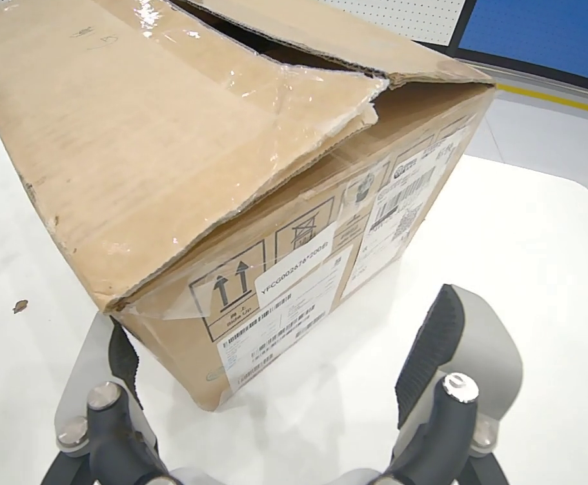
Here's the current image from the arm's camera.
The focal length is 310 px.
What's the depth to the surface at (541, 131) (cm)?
~170.6 centimeters.
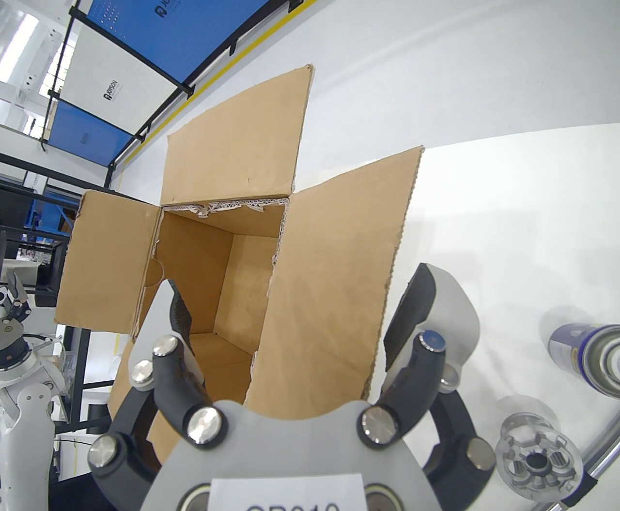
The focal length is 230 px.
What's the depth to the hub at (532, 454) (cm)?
~16.0 centimeters.
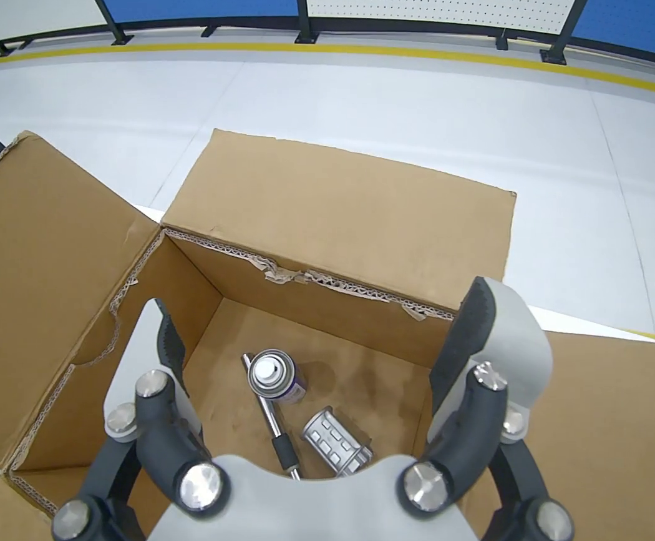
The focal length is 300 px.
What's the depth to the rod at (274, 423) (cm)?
~30.7 centimeters.
